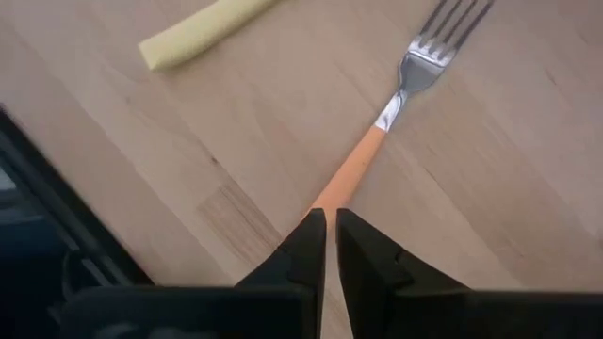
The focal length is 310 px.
Determine the axial distance between the fingertips and the fork seen at x=434, y=47.
=> approximately 8.7 cm
Horizontal alignment with the fork seen at x=434, y=47 requires moving which way, left or right?
=> right
